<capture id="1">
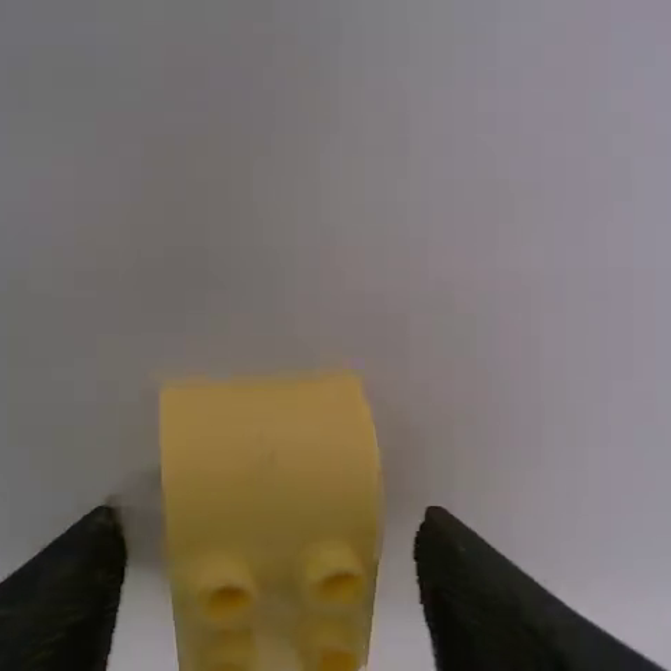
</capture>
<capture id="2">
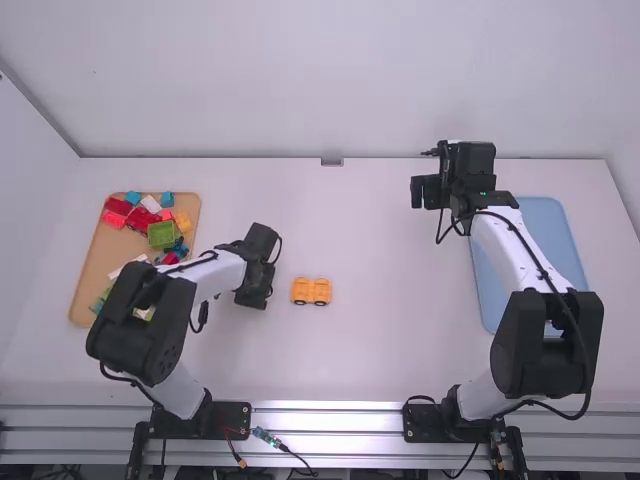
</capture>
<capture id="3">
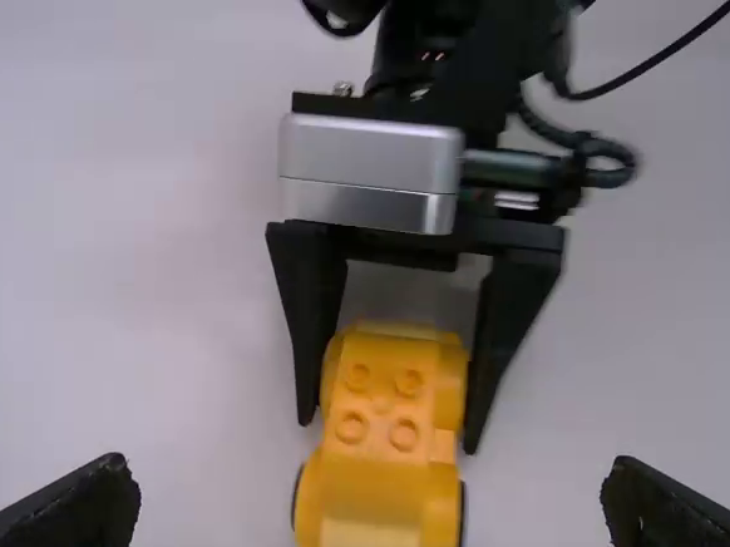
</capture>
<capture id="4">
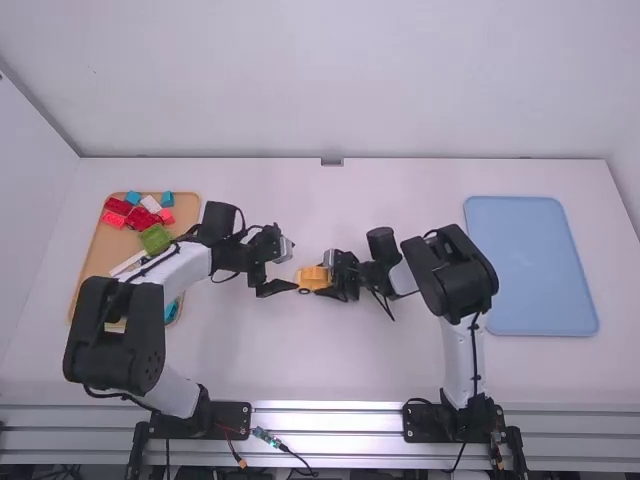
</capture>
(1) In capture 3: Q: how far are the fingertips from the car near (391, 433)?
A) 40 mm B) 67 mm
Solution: B
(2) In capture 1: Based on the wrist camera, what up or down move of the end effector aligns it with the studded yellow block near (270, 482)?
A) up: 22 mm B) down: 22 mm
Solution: A
